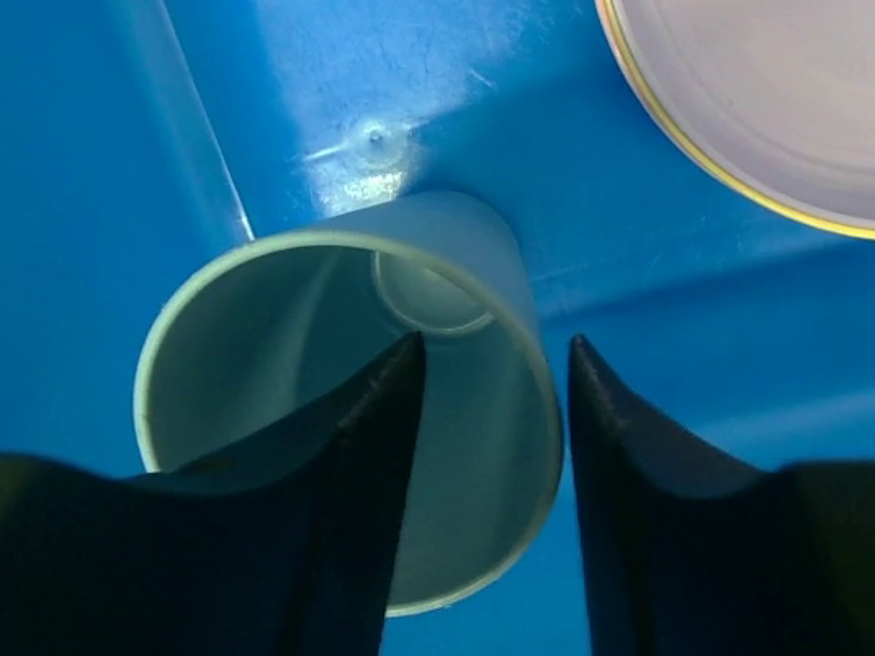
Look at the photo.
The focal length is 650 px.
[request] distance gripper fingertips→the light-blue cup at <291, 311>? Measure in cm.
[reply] about 6.7 centimetres
